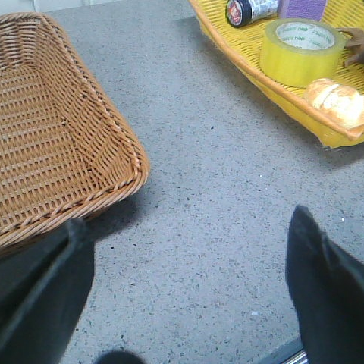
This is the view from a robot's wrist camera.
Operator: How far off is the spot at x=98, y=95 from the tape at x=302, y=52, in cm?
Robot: 27.1
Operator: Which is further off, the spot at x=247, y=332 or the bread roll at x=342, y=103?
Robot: bread roll at x=342, y=103
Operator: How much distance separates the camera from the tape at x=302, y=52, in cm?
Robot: 47.1
